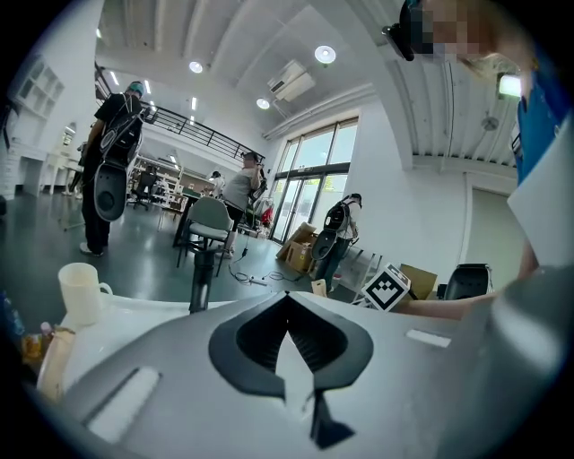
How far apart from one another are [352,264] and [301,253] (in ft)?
3.08

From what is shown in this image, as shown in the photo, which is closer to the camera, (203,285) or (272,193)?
(203,285)

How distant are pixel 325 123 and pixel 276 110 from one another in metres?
2.65

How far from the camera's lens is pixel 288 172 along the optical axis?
16.616ft

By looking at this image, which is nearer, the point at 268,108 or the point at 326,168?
the point at 326,168

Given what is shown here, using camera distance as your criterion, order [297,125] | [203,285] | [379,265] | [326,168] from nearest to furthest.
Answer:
[203,285] < [379,265] < [326,168] < [297,125]

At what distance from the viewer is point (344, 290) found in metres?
2.04

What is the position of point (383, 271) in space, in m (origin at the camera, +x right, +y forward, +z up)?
(0.191, 0.223, -0.090)

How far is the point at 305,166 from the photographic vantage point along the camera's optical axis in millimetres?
4523

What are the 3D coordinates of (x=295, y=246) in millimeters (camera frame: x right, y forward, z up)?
(197, 2612, -403)

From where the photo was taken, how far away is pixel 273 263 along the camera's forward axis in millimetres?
2462

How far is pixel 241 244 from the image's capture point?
3085mm

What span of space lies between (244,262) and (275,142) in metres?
6.00

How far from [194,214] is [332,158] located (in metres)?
3.93

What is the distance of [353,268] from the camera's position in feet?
7.06

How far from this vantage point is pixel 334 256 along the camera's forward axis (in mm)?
1781

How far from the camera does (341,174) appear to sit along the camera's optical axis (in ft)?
11.18

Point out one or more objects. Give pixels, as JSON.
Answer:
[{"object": "cup", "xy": [81, 290]}]
